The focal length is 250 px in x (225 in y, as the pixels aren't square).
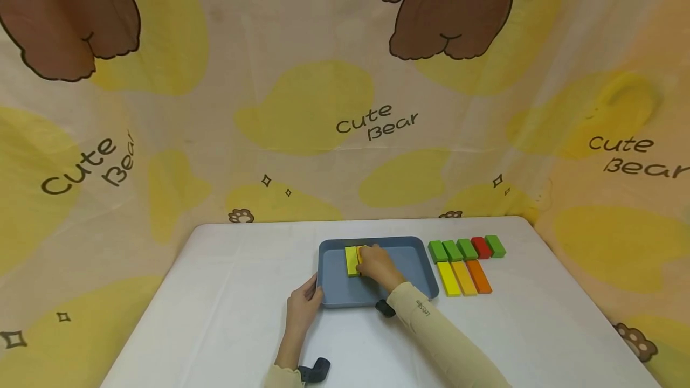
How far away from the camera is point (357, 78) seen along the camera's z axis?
0.505 metres

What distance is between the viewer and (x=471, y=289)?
59.6 centimetres

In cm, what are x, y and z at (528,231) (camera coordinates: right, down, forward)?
(51.6, 12.1, 73.1)

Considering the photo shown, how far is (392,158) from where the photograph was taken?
0.642 metres

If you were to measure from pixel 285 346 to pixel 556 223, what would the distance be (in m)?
0.727

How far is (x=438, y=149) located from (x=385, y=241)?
308mm

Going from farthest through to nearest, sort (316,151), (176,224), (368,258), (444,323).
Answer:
(176,224), (316,151), (368,258), (444,323)

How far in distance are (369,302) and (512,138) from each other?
0.557m

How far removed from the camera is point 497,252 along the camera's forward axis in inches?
25.98

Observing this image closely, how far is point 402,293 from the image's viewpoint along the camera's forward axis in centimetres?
46.8

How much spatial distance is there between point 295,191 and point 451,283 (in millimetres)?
470

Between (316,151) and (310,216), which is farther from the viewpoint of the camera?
(310,216)

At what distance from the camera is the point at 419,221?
2.553 ft

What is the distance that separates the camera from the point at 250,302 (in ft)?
1.893

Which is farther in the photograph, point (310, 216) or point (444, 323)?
point (310, 216)

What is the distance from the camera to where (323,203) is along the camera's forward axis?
73.1cm

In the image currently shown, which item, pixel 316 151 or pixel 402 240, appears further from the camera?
pixel 402 240

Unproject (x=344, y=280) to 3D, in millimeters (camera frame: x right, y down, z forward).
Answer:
(-10, 235, 618)

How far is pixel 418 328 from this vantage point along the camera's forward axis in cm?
44.0

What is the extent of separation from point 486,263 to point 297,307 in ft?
1.548

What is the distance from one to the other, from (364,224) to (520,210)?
48.3 centimetres

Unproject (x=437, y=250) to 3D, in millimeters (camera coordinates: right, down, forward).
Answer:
(232, 165, 665)

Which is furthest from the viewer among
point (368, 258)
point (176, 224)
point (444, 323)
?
point (176, 224)
